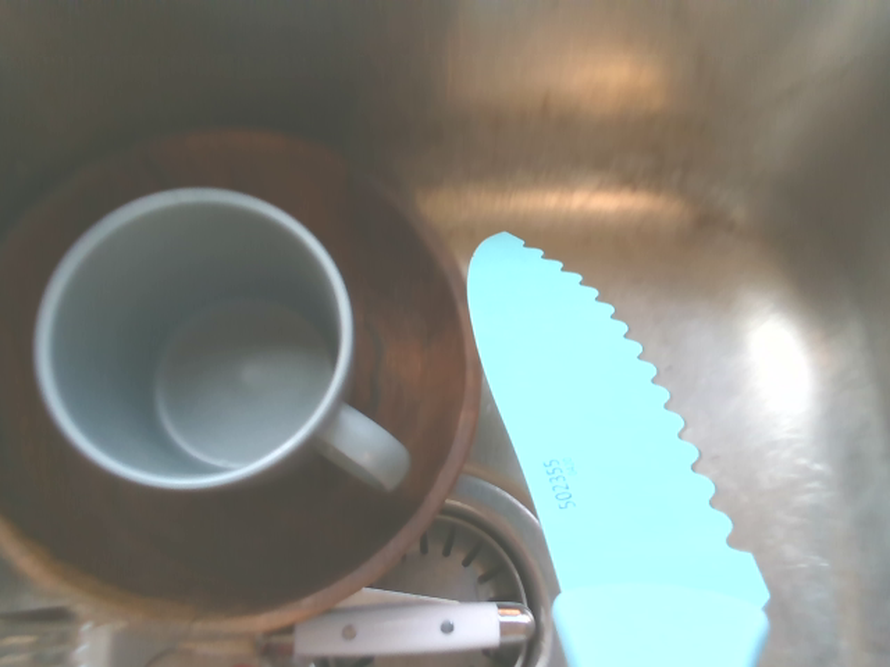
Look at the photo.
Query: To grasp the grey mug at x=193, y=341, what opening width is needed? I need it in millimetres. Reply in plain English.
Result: Edge to edge, the grey mug at x=193, y=341 spans 93 mm.
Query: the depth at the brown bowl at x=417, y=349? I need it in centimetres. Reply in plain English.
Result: Measured from the camera, the brown bowl at x=417, y=349 is 32.6 cm away.
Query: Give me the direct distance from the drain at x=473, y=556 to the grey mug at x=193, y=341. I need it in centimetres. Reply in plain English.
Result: The drain at x=473, y=556 and the grey mug at x=193, y=341 are 13.5 cm apart.
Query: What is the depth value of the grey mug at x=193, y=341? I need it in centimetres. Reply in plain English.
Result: From the viewpoint of this photo, the grey mug at x=193, y=341 is 31.9 cm away.
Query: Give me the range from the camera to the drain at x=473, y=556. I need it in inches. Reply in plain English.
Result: The depth of the drain at x=473, y=556 is 13.0 in.
